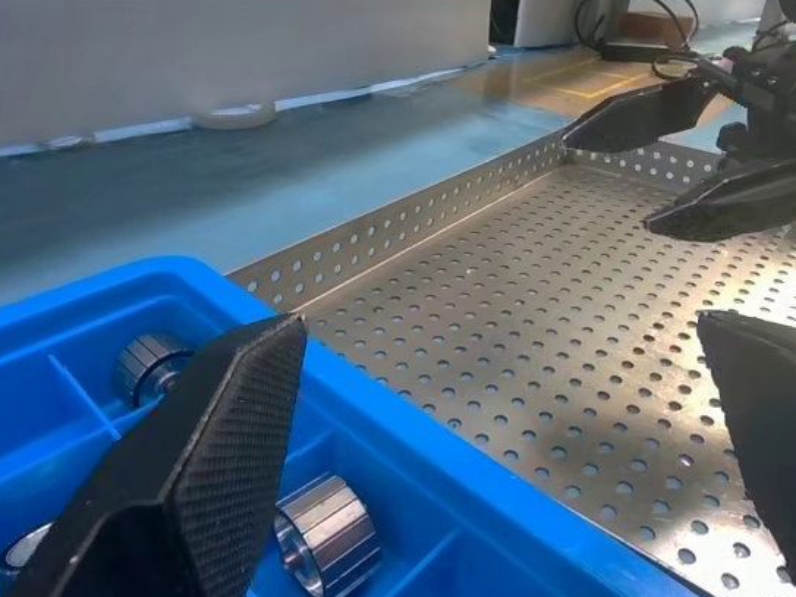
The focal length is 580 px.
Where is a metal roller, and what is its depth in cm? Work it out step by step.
Location: (324, 528)
Edges: (295, 493), (357, 586)
Size in the image = √((357 - 295)² + (586 - 493)²) = 112 px
Real size ≈ 3.4 cm
Distance from the camera = focal length × real size / size in the image = 580 × 3.4 / 112 = 17.6 cm
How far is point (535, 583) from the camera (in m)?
0.15
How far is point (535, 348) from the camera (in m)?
0.30
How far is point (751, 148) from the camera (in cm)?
27.7
